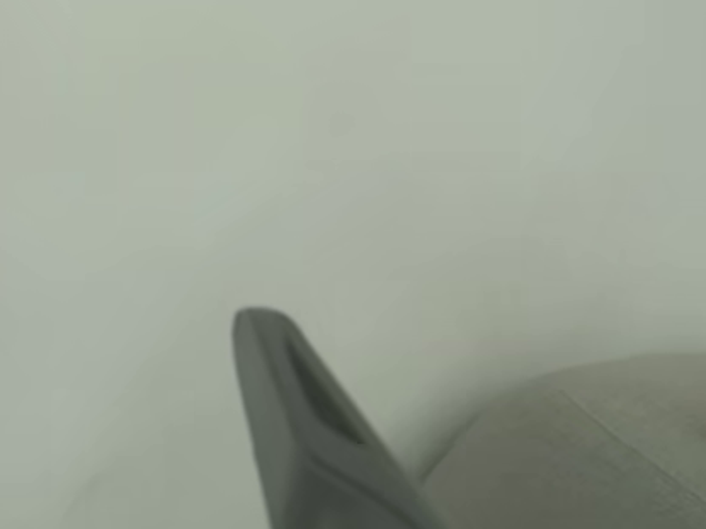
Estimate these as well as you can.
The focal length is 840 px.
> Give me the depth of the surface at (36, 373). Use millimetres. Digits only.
491
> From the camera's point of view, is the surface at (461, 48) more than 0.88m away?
No.
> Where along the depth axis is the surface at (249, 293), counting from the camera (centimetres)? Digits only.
55.0
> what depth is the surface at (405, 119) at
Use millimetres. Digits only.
550
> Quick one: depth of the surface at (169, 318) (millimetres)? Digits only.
526
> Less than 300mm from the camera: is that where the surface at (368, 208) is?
No.
